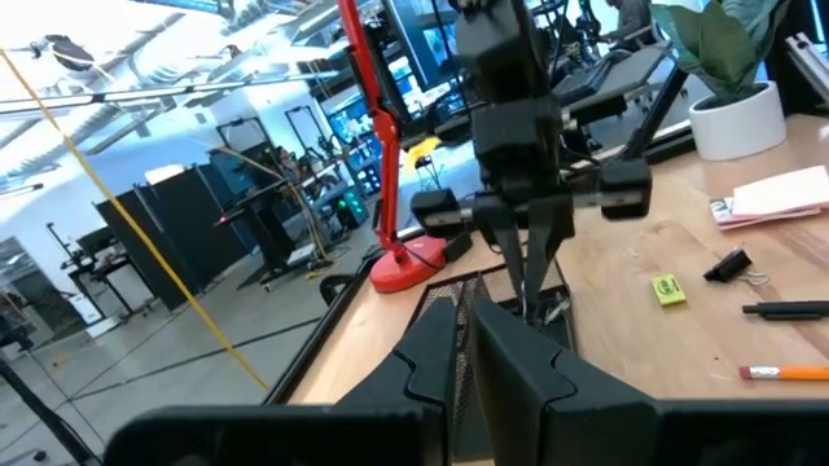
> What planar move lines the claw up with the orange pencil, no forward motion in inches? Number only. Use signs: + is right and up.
[8.0, -4.6]
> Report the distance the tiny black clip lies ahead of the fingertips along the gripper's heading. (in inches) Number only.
9.1
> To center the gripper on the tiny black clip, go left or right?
right
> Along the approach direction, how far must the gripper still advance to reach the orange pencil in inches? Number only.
4.9
